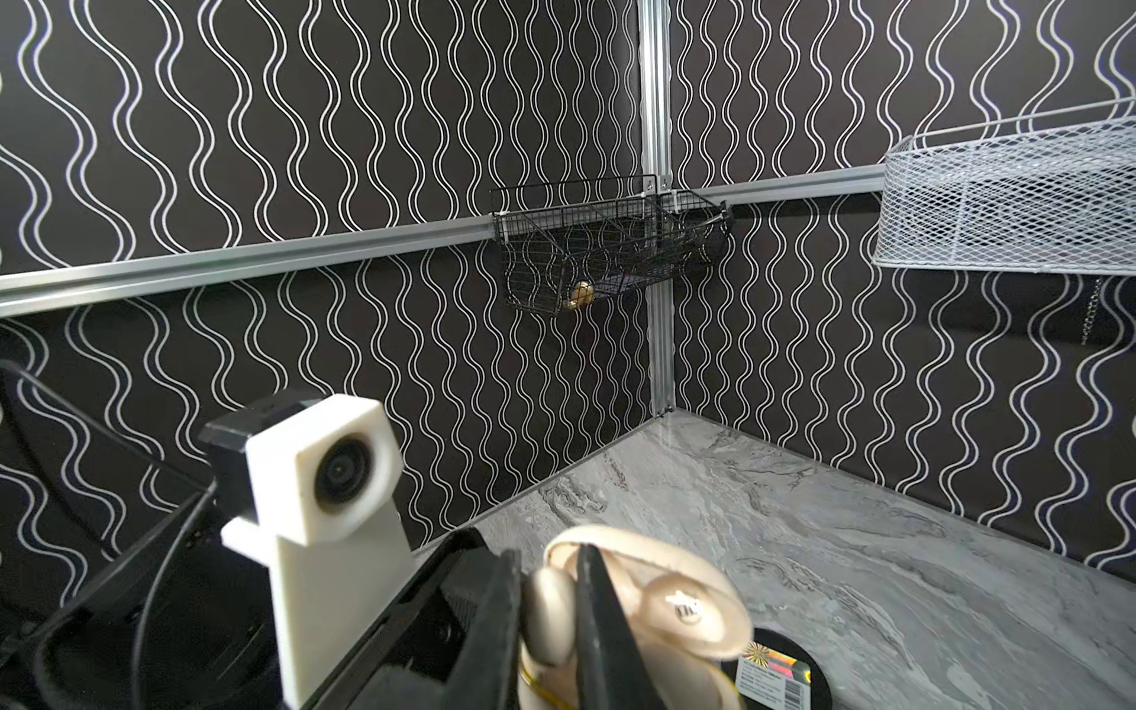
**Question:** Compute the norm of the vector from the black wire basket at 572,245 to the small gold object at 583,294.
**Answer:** ~164 mm

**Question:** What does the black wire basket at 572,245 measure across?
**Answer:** ~207 mm

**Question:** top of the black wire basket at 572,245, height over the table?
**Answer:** ~420 mm

